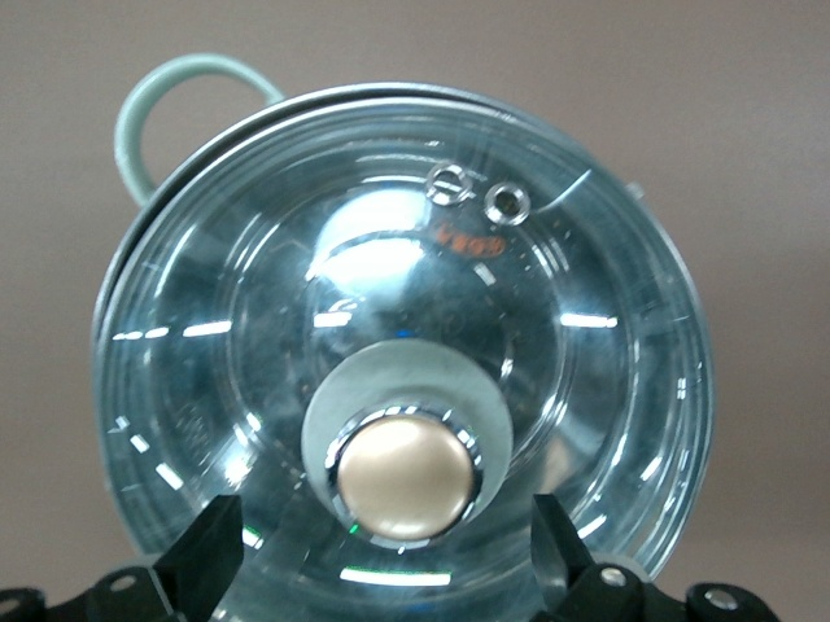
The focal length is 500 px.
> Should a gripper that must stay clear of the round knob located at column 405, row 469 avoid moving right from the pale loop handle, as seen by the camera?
yes
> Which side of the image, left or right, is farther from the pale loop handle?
right
